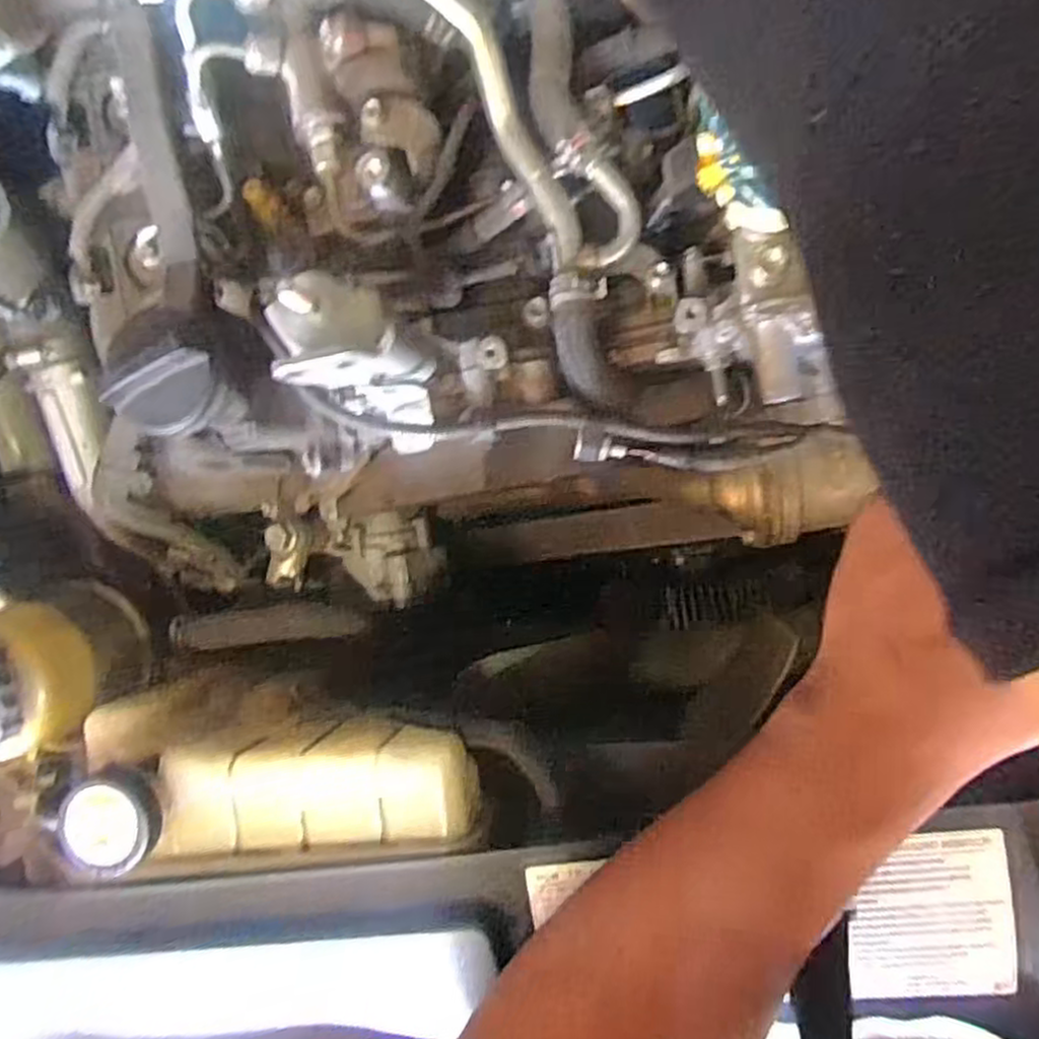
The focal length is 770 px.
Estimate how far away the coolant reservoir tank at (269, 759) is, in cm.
42.0
